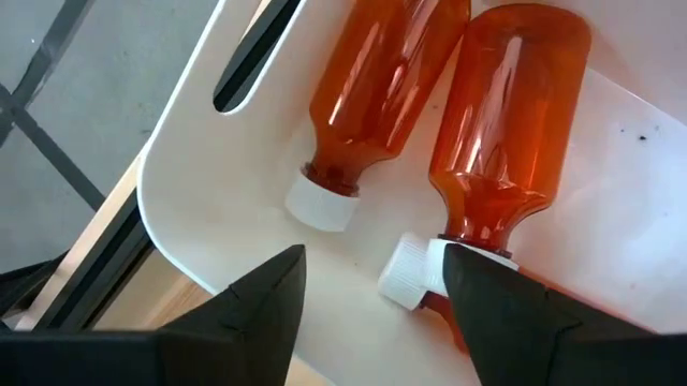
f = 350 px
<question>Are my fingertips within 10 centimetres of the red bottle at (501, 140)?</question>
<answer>yep</answer>
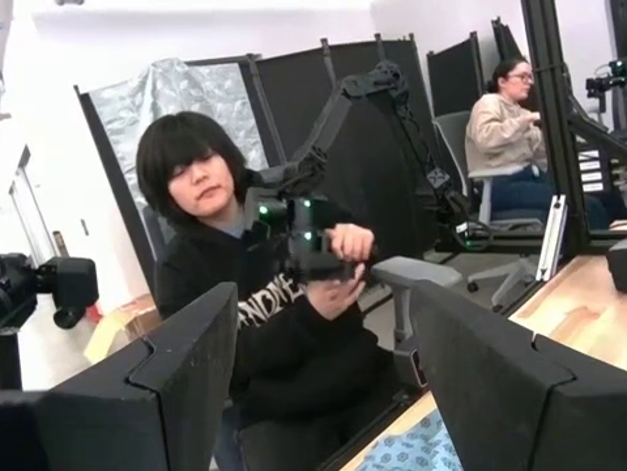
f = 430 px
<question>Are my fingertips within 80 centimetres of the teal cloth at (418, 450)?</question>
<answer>yep</answer>
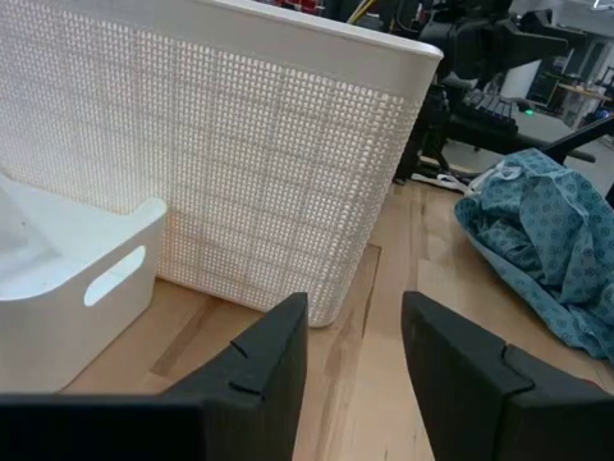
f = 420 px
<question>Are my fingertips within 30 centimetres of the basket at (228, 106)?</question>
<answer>yep</answer>
